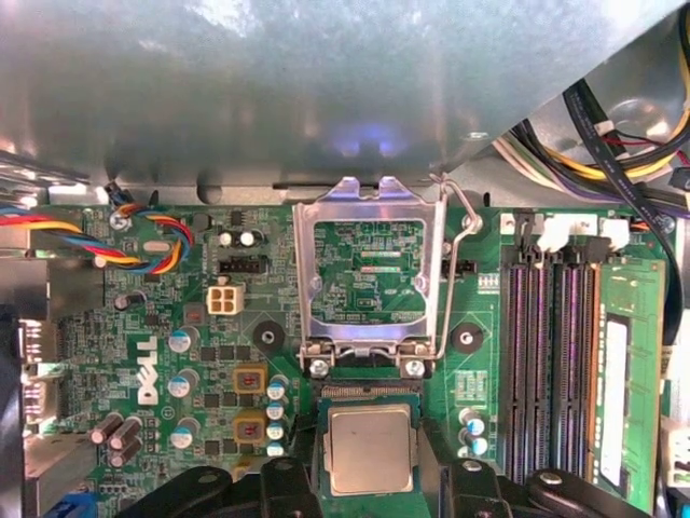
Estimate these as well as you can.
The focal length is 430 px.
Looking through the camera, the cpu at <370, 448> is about 15.1 centimetres away.
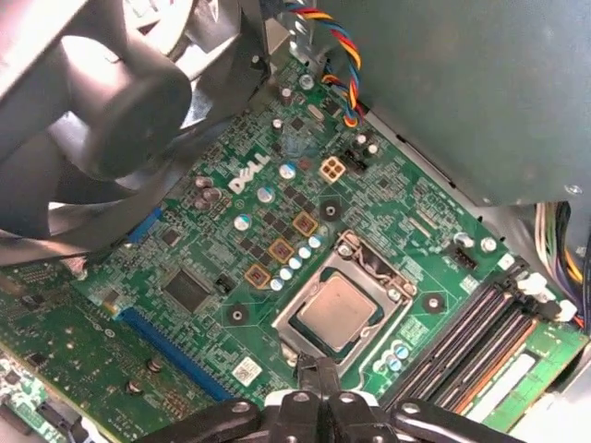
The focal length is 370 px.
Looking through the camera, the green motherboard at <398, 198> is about 19.9 centimetres away.
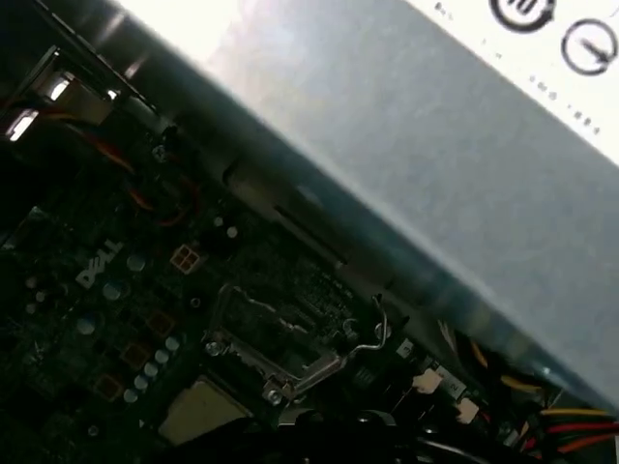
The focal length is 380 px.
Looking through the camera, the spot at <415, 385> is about 16.7 centimetres away.
